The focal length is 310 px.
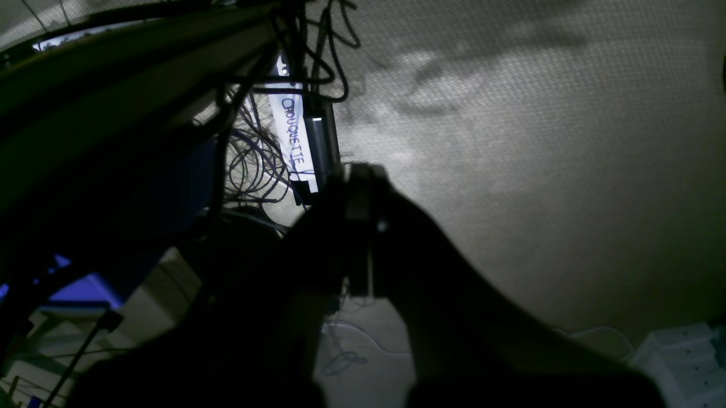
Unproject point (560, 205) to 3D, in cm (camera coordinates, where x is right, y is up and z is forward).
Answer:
(50.4, -0.3, 79.0)

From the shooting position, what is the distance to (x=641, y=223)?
0.813 metres

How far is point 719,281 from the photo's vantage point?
0.908m

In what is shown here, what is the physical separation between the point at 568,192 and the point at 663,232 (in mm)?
320

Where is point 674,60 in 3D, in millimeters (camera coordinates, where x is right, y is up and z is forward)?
(601, 280, 589)

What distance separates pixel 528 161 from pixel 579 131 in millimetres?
118

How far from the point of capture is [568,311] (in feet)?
3.260

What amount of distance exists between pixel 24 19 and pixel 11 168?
2.504 ft

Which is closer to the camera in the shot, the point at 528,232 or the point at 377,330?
the point at 528,232

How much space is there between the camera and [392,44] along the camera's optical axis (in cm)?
59.4

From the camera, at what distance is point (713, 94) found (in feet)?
2.038

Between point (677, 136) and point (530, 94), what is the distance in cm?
35.5

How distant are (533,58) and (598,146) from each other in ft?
0.884

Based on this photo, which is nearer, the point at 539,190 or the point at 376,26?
the point at 376,26

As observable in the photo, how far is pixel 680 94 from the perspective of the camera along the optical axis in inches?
24.54

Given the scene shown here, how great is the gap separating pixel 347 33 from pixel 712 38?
26.86 inches

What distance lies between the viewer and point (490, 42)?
59.0 cm

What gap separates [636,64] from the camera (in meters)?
0.597

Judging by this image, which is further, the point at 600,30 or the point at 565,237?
the point at 565,237

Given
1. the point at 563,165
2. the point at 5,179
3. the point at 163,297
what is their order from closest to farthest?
the point at 5,179 < the point at 563,165 < the point at 163,297

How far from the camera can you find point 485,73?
2.039 ft

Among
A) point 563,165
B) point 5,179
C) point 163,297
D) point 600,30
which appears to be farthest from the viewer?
point 163,297

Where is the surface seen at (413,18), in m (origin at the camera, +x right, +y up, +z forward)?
(0.093, 0.343, 0.570)
